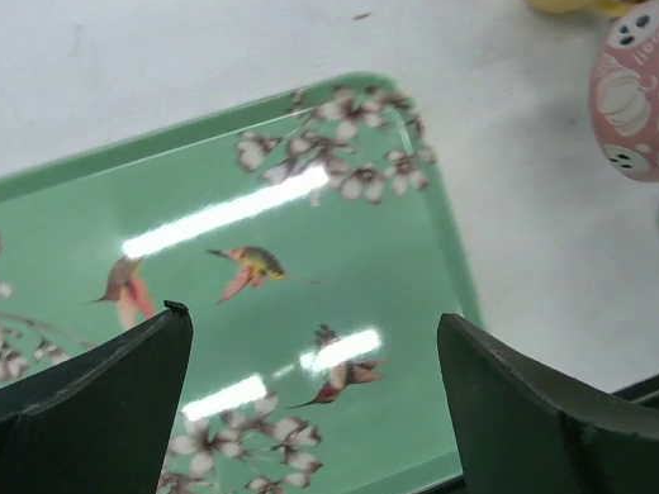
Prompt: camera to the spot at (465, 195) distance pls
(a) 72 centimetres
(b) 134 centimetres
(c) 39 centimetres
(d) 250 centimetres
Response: (c) 39 centimetres

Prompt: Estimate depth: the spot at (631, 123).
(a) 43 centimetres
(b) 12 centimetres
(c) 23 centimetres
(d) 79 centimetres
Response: (c) 23 centimetres

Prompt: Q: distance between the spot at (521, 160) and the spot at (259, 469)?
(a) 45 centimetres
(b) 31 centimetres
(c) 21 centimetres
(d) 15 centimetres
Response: (b) 31 centimetres

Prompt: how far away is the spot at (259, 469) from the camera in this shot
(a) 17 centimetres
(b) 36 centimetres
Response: (b) 36 centimetres

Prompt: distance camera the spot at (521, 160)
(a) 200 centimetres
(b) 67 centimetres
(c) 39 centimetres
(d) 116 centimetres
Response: (c) 39 centimetres

